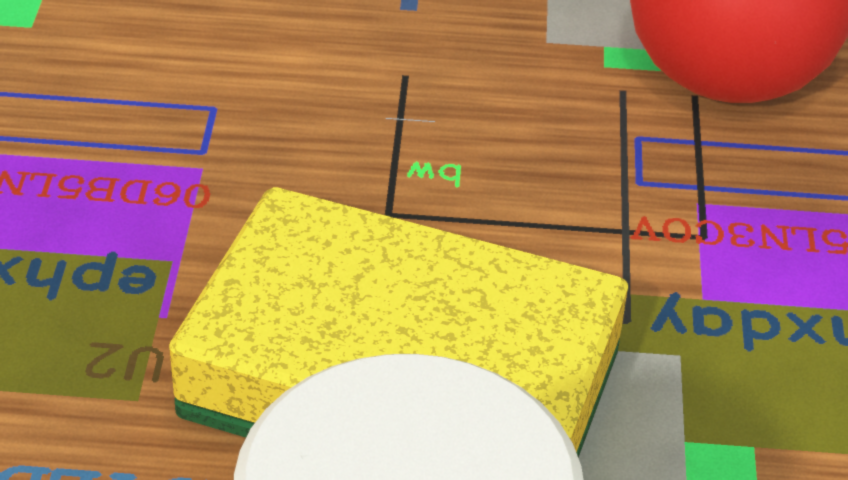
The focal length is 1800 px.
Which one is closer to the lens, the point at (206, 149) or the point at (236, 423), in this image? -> point at (236, 423)
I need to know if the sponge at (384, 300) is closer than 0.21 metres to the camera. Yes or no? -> No
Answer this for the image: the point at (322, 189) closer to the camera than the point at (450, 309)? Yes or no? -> No
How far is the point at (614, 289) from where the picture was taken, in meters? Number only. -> 0.467
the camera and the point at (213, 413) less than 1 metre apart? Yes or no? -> Yes
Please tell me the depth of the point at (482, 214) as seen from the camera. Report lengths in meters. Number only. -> 0.527
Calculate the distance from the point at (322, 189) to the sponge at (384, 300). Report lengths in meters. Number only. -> 0.080
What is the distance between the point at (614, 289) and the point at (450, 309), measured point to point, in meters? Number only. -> 0.044
